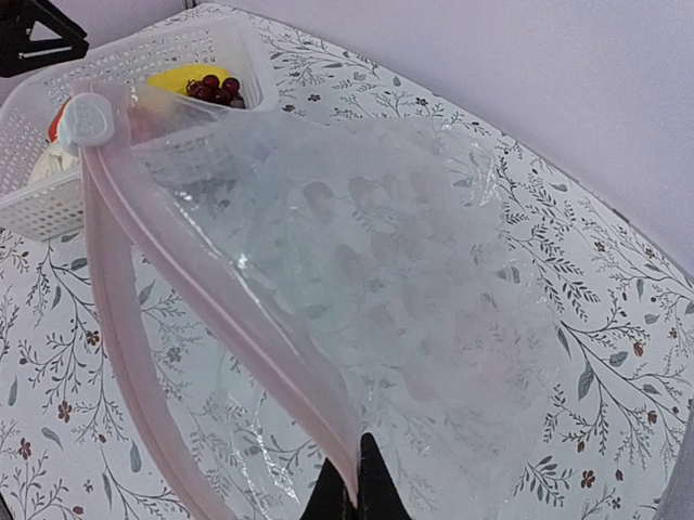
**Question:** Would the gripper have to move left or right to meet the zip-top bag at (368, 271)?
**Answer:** right

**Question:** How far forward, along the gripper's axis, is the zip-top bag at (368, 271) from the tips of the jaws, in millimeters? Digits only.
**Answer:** 227

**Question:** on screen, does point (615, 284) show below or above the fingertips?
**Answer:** above

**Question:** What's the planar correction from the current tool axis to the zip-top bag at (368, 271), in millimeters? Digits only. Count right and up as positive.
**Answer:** (17, -62)

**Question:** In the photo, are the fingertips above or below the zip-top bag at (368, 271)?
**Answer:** below

